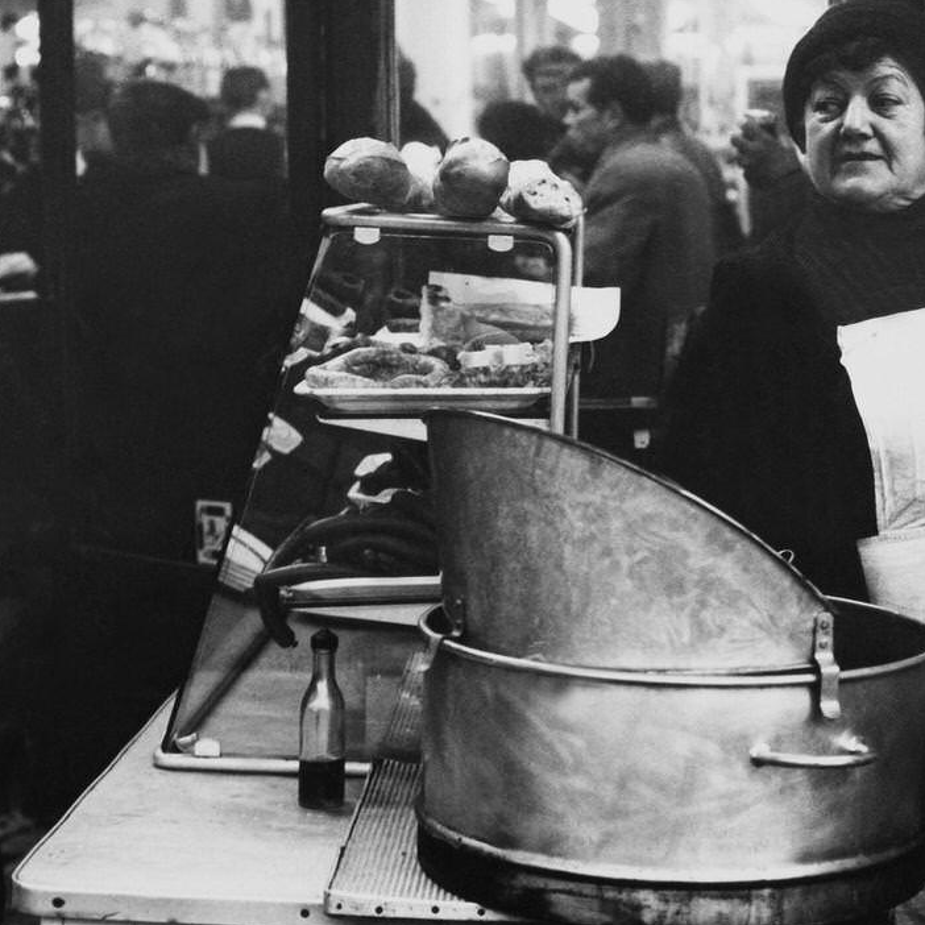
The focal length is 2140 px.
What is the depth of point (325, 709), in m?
2.992
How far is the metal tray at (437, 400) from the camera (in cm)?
327.1
